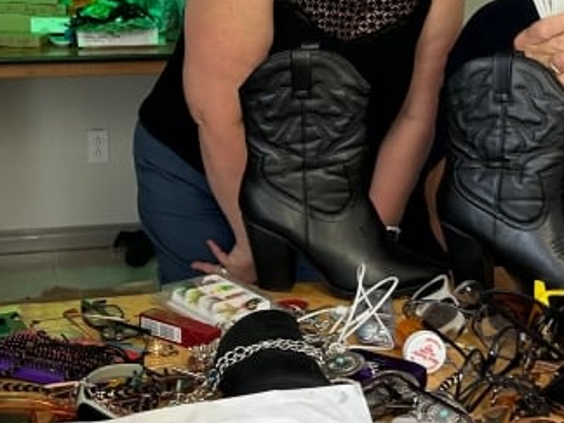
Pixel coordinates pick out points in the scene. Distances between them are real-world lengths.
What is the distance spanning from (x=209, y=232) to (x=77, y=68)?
142 centimetres

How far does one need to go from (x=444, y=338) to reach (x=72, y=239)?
2.81 m

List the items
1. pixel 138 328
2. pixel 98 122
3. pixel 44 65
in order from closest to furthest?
pixel 138 328
pixel 44 65
pixel 98 122

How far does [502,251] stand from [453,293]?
8 centimetres

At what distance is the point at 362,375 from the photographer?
121cm

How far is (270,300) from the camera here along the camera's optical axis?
146 centimetres

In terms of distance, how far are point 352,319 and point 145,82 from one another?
8.86 feet

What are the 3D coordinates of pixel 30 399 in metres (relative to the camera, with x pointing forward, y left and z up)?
(1.18, 0.26, -0.20)

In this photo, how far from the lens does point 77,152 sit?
13.0ft

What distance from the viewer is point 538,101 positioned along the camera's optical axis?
1418mm

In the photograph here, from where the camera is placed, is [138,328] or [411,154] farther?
[411,154]

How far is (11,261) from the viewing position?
3.91 meters

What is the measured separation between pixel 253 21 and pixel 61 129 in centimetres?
234

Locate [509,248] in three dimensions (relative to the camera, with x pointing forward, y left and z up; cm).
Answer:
(147, -29, -5)

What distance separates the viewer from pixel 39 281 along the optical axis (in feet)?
12.2

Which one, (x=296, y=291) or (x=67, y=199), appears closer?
(x=296, y=291)

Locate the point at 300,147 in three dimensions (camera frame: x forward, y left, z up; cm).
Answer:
(148, -2, 9)

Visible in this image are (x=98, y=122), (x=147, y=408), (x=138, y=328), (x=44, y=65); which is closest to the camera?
(x=147, y=408)

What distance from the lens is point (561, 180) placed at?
1.47 metres

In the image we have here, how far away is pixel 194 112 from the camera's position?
5.92 ft

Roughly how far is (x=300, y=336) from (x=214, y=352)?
10cm

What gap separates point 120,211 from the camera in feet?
13.3
